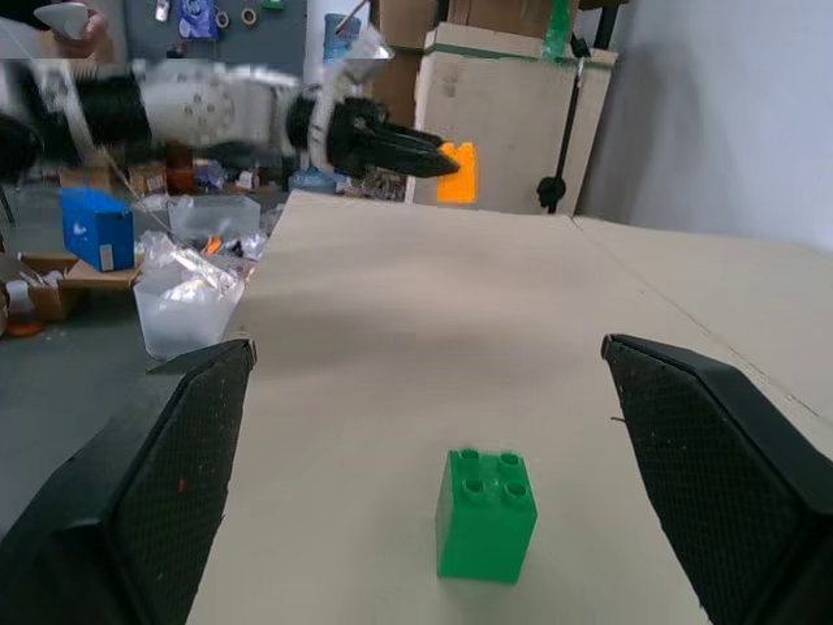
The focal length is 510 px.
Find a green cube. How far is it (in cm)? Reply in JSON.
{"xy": [487, 513], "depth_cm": 18.2}
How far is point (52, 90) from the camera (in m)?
0.325
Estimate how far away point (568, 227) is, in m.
0.709
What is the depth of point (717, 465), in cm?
6.9
